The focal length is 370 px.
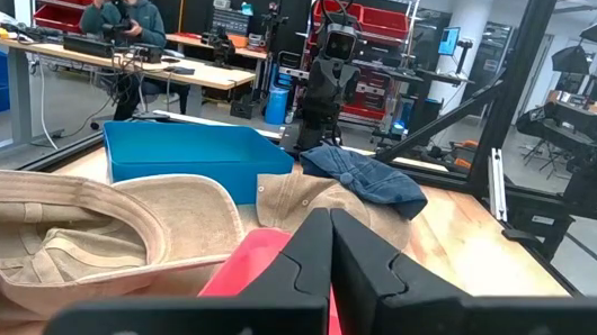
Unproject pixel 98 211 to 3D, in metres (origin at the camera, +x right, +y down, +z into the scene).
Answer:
(-0.222, 0.049, 0.402)

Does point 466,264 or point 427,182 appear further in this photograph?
point 427,182

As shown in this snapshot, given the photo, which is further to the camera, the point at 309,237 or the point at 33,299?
the point at 33,299

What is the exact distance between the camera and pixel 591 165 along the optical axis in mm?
762

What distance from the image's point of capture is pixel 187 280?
36.3 centimetres

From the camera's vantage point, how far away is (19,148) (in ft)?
8.628

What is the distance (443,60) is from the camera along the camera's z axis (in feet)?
14.089

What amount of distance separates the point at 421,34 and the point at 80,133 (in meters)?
4.023

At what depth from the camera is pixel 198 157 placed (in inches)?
25.48

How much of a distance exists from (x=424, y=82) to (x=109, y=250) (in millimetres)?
4240

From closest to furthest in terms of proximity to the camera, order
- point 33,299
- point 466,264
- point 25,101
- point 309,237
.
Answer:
1. point 309,237
2. point 33,299
3. point 466,264
4. point 25,101

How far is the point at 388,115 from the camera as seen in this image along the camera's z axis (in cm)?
446.5

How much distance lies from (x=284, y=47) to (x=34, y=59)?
306.9 cm

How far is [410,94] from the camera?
170.54 inches

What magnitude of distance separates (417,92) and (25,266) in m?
4.371

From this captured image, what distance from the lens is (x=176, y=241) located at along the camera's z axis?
1.232 ft

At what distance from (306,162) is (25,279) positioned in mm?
366

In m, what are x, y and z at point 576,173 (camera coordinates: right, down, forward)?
(0.610, 0.013, 0.797)

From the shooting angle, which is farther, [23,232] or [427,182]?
[427,182]

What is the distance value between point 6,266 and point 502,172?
80.2cm

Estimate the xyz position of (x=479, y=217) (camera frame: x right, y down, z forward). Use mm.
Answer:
(334, 93, 674)

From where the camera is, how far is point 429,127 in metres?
0.749

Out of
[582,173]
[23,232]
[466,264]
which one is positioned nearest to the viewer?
[23,232]
